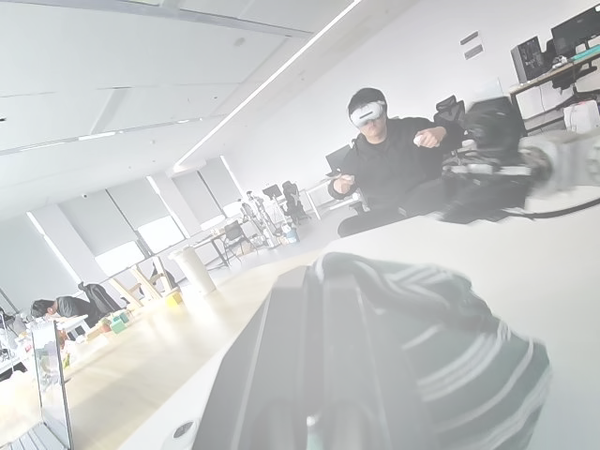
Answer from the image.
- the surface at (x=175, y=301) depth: 109.2 cm
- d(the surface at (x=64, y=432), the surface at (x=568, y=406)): 70.9 cm
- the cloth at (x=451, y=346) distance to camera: 9.6 cm
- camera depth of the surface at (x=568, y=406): 20.7 cm
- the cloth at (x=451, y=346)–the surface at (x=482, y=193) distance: 22.0 cm
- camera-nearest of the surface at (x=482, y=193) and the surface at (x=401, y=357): the surface at (x=401, y=357)
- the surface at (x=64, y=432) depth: 48.4 cm
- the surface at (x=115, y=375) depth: 66.2 cm
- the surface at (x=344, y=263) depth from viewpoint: 9.3 cm
